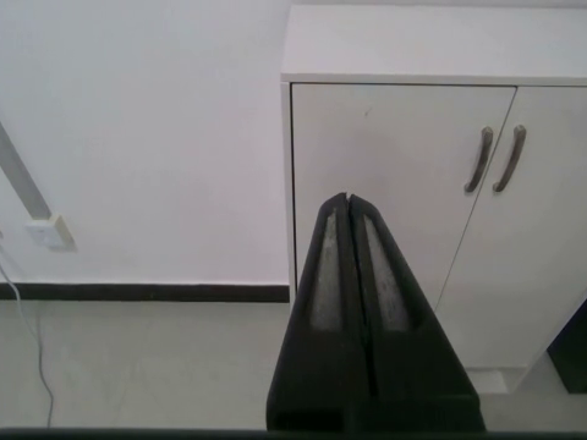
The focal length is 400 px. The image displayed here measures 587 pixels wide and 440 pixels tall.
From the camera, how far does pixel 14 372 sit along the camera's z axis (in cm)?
107.0

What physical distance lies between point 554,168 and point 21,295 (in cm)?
136.3

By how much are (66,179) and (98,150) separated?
0.398 feet

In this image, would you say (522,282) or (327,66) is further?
(522,282)

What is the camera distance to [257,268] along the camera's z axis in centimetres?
110.8

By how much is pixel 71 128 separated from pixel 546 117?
2.770 ft

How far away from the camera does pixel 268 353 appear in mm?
1083

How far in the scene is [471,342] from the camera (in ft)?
2.707

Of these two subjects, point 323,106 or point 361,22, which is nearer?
point 323,106

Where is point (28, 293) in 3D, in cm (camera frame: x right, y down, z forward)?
(-76.8, 21.5, 119.6)

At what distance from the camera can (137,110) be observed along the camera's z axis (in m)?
0.806

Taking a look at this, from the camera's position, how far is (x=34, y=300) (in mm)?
1210

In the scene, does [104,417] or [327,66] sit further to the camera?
[104,417]

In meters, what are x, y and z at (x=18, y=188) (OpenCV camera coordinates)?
(-0.608, -0.069, 0.917)

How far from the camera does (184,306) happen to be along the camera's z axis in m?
1.192

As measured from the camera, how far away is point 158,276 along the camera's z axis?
114.4 cm

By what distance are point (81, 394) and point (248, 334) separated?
0.436 m

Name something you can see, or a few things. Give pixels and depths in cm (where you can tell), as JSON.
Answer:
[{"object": "grey cable", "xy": [34, 336]}, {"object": "white cabinet", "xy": [401, 183], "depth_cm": 54.0}]
